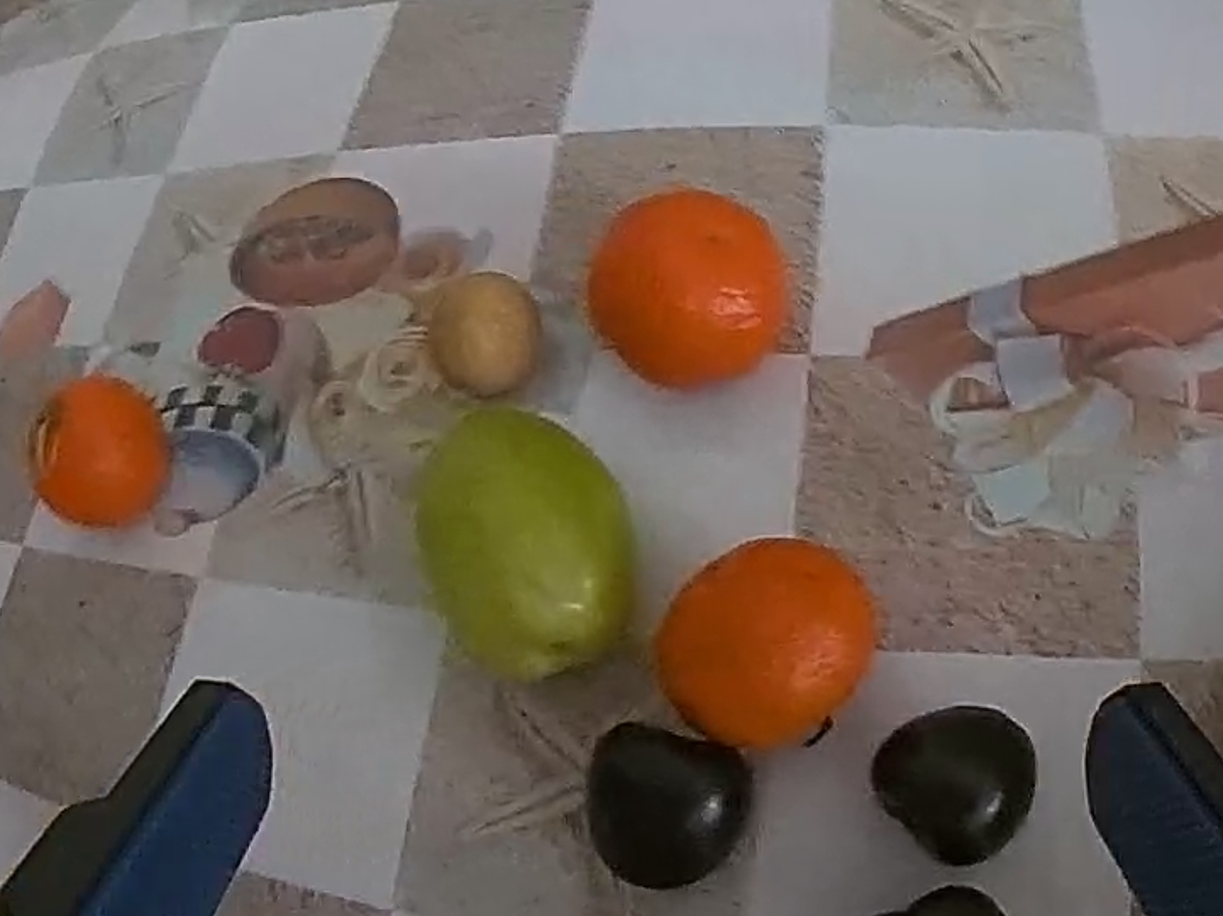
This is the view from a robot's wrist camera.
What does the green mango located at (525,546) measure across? 3.8 centimeters
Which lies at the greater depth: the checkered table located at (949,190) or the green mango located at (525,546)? the checkered table
